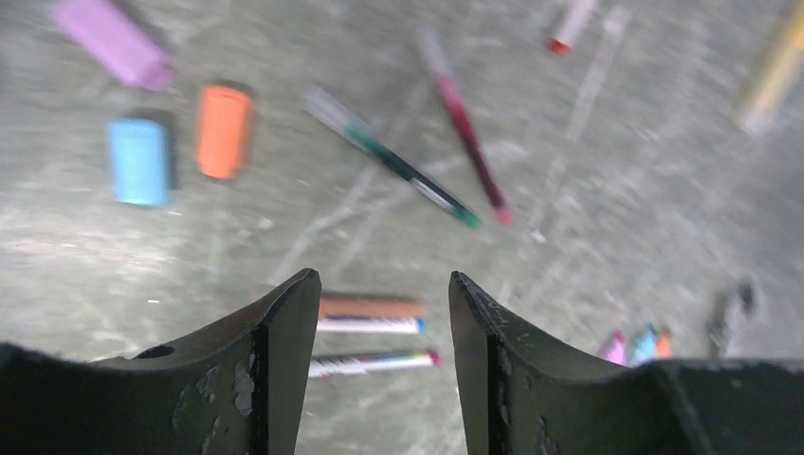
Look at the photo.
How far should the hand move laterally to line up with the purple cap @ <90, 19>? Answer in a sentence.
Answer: For the fingers to line up with the purple cap @ <90, 19>, the hand should shift 0.129 metres left.
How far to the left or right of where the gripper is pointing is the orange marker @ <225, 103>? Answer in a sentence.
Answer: The lateral move that lines the hand up with the orange marker @ <225, 103> is 0.083 metres left.
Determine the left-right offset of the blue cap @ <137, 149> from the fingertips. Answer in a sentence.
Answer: Laterally, the blue cap @ <137, 149> lies away from the gripper tips by 0.121 metres left.
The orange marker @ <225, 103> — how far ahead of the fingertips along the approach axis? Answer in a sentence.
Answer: To be level with the orange marker @ <225, 103>, the gripper must still advance 0.096 metres.
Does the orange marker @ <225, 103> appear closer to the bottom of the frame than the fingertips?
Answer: No.
